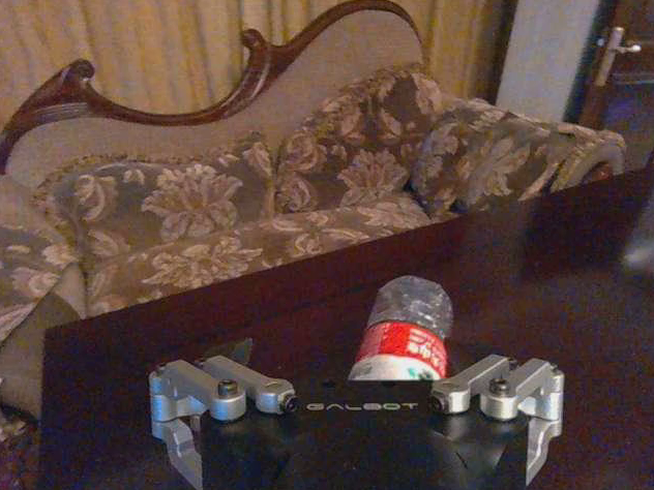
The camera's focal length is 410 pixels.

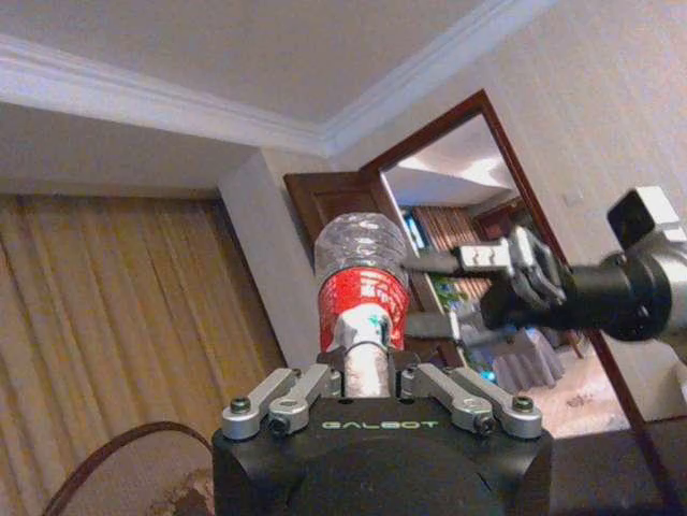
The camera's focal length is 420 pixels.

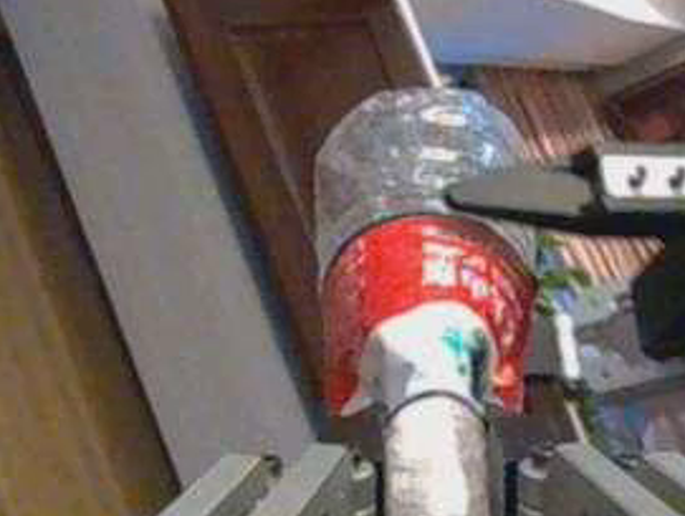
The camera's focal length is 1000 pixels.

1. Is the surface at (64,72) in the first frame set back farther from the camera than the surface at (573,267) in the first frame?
yes
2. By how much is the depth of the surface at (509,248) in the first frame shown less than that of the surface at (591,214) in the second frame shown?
154.4 centimeters
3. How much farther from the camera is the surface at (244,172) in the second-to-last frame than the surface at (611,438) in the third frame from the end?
218.3 centimeters
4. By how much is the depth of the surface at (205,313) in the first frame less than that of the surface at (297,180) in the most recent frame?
187.9 centimeters
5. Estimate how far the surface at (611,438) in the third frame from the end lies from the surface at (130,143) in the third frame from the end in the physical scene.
140.6 centimeters
